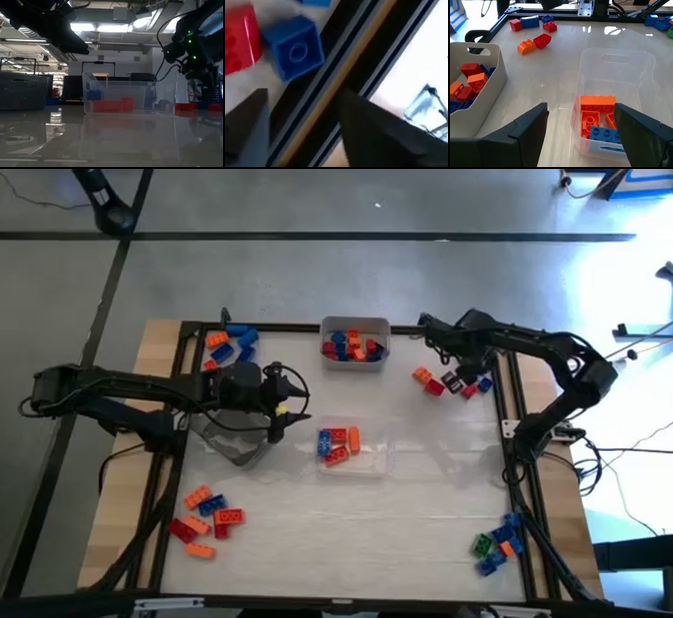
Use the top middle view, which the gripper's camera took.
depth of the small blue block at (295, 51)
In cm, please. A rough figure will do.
17

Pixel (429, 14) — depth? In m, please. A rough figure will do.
0.25

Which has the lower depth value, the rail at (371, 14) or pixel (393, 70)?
rail at (371, 14)

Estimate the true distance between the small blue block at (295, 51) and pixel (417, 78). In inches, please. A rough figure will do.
7

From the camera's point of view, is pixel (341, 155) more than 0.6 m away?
No.

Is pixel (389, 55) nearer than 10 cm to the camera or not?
No.

